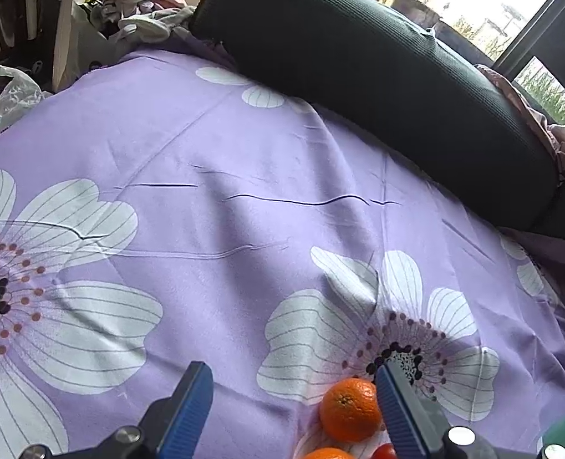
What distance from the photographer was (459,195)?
1.834 feet

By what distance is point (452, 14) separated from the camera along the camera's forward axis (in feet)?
3.17

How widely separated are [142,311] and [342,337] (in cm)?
14.1

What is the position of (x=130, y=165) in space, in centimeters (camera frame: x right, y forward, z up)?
(-13.4, 27.7, 6.0)

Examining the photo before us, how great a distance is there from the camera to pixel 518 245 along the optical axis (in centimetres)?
53.3

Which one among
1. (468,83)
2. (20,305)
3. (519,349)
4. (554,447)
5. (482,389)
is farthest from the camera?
(468,83)

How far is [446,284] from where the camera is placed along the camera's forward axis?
33.0 cm

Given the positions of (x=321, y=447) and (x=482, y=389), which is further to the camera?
(x=482, y=389)

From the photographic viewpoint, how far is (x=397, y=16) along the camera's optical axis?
0.52 m

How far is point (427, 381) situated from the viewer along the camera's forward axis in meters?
0.24

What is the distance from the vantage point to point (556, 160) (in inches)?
20.55

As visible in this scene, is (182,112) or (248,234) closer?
(248,234)

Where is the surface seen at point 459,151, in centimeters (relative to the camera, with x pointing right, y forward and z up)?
(30.5, 52.9, 14.7)

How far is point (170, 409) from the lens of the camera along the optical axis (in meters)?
0.08

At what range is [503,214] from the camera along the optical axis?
56.4cm

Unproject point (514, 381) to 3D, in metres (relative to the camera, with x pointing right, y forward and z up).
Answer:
(0.239, 0.263, -0.146)

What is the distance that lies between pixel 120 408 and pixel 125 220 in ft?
0.45

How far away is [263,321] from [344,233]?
0.13 metres

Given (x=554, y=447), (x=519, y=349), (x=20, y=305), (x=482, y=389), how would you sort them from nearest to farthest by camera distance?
(x=554, y=447), (x=20, y=305), (x=482, y=389), (x=519, y=349)

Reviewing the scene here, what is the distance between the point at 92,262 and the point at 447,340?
0.944 feet

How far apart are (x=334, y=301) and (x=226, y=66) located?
1.408 feet

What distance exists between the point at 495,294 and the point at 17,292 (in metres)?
0.51
